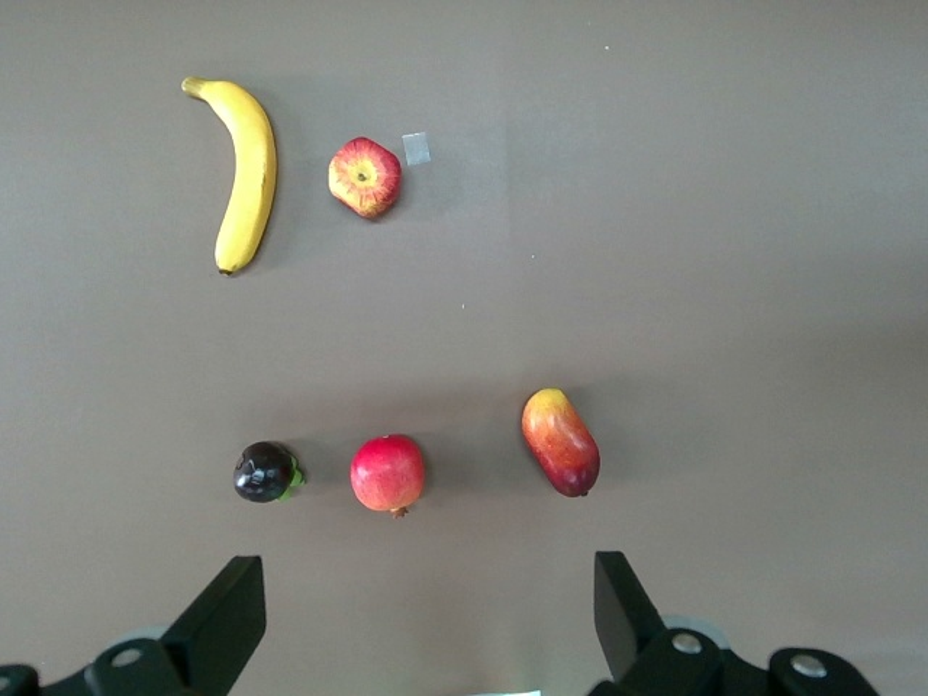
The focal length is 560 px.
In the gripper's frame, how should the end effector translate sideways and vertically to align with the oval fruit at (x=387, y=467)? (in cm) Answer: left 7.1 / down 8.5
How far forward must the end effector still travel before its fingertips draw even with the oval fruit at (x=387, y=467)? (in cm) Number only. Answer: 39.0
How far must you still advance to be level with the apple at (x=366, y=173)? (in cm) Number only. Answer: 37.7
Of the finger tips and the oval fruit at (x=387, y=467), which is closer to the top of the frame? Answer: The oval fruit at (x=387, y=467)
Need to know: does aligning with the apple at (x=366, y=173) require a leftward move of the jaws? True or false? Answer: True
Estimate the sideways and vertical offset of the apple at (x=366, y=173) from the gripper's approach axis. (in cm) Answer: left 8.6 / up 19.9
